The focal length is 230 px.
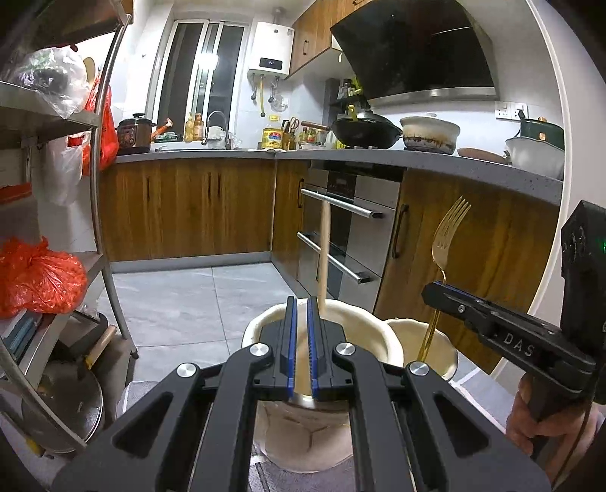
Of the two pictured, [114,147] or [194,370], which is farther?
[114,147]

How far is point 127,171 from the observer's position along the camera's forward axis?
1.08m

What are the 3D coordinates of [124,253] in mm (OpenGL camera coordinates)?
(-1176, -29, -1238)

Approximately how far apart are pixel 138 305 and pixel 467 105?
1.97 m

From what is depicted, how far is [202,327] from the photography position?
988 millimetres

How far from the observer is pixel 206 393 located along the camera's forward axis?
0.06 metres

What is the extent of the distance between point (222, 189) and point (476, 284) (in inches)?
55.37

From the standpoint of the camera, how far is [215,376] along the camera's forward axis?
2.80 inches

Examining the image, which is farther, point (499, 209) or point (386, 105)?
point (386, 105)

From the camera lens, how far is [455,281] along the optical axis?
0.44 meters

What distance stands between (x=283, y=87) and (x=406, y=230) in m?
1.88

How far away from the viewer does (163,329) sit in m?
0.91

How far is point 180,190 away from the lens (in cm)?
128.0

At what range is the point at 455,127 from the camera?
24.44 inches

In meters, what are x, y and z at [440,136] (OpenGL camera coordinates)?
(0.493, 0.395, -0.646)

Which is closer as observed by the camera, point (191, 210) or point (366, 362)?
point (366, 362)

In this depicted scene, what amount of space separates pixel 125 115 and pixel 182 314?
1.58m

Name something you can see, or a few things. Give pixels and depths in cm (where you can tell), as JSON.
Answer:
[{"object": "water heater", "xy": [271, 53]}, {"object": "pale wooden utensil", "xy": [325, 257]}, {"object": "cream holder", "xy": [390, 341], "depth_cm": 11.5}]
